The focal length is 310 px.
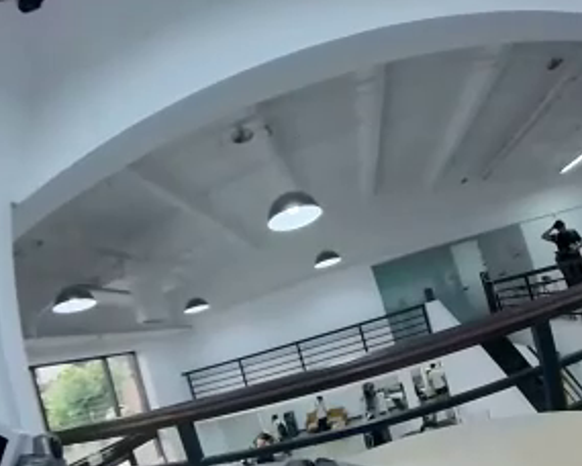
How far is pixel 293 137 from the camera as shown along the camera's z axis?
13.424 ft

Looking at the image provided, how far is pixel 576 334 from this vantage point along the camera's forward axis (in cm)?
336.0

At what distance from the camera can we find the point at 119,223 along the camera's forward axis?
4.179m

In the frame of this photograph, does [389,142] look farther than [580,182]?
No

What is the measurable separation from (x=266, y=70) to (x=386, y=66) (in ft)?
8.549

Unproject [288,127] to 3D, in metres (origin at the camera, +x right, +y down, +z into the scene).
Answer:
(-0.034, -1.311, 3.874)

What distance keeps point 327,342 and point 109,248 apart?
441.8 centimetres

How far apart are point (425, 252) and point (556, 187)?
3.541 m

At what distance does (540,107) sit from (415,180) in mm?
2701

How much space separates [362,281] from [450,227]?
2.224 m

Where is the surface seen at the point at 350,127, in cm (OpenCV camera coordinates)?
(77.6, -143.6, 414.9)

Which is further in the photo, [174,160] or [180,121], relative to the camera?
[174,160]

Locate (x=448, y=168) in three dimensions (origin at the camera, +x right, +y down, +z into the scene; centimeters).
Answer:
(303.6, -135.6, 570.9)

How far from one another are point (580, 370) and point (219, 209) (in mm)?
6738

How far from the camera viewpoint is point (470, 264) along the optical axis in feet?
19.327

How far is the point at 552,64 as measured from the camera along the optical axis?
2.432 metres

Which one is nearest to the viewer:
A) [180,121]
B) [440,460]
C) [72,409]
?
[440,460]

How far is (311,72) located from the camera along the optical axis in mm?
1264

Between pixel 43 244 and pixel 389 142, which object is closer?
pixel 43 244

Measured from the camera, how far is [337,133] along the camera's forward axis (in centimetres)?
421.0

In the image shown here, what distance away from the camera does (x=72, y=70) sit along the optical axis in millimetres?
1497

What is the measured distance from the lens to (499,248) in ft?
18.979

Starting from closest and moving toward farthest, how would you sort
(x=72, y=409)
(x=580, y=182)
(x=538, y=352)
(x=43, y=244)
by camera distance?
(x=538, y=352)
(x=43, y=244)
(x=72, y=409)
(x=580, y=182)
